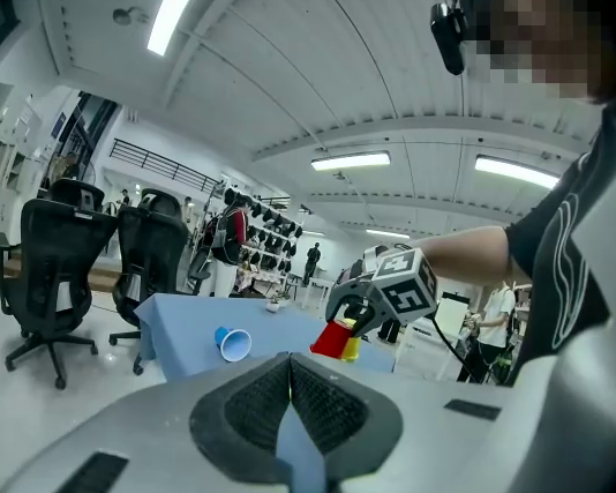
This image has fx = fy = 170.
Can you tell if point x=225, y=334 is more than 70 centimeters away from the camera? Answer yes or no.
no
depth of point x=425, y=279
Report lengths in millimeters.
206 millimeters
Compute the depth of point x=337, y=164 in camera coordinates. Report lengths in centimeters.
247.0 centimeters
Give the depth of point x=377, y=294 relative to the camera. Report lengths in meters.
0.261 meters
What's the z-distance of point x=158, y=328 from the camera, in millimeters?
338 millimeters
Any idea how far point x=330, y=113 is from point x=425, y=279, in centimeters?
251.0 centimeters
